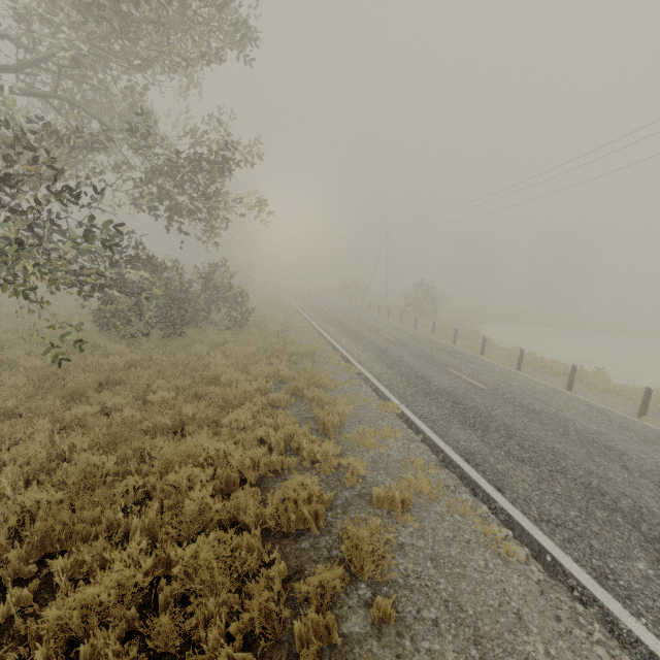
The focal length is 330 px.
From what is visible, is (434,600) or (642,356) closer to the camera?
(434,600)

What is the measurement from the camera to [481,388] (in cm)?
1102

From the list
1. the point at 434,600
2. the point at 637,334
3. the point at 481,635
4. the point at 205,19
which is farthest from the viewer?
the point at 637,334

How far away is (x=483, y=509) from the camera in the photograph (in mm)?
5359

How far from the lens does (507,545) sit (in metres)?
4.54

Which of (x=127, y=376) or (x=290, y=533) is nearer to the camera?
(x=290, y=533)

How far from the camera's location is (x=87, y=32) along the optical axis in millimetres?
8273

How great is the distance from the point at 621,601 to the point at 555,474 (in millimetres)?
2608

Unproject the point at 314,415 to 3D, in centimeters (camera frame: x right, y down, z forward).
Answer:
(-40, 215, 833)

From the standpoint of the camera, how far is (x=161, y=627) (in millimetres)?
3096

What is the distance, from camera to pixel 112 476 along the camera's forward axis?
5.39 meters

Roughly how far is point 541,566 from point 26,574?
6287 millimetres

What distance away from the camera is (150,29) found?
7102mm

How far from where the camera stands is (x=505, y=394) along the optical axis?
1064 cm

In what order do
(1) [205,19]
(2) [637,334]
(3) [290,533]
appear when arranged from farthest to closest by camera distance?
(2) [637,334] > (1) [205,19] > (3) [290,533]

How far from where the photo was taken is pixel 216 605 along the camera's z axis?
346 cm

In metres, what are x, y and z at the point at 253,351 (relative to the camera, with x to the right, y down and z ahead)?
(-2.89, 0.80, 12.42)

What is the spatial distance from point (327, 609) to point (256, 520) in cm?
152

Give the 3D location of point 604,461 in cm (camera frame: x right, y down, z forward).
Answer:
(572, 273, 686)

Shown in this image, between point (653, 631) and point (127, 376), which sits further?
point (127, 376)
